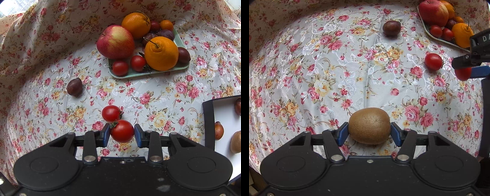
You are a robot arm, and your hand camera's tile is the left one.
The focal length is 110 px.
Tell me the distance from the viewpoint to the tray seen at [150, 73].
The distance from the camera to the tray seen at [150, 73] is 21.9 centimeters.
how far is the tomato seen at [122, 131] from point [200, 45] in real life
A straight line from point [200, 45] to the tomato seen at [122, 131] would be 29.3 centimeters long.
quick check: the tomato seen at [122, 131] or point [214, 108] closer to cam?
Of the tomato seen at [122, 131] and point [214, 108], the camera is closer to the tomato seen at [122, 131].
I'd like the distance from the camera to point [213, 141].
Point [213, 141] has a depth from the camera of 14.6 centimeters.
